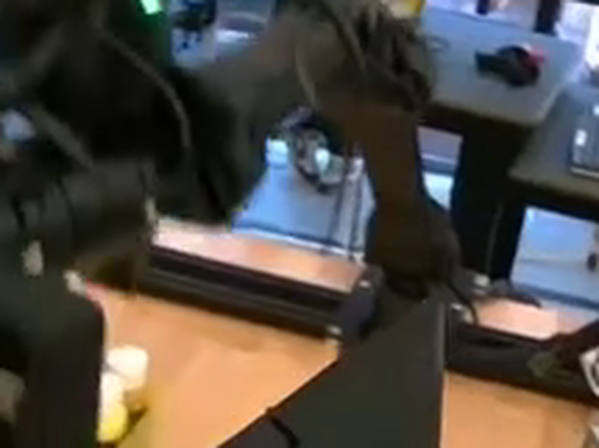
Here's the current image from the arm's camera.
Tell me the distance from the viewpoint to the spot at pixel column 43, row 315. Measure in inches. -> 10.3 inches
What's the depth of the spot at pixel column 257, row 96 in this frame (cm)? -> 46.7 centimeters
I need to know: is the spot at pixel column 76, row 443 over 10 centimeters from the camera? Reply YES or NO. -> YES
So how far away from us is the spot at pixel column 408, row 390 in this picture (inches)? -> 3.2 inches
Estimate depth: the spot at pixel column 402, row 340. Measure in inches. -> 3.7 inches
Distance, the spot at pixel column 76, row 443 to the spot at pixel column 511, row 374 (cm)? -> 66.9 centimeters
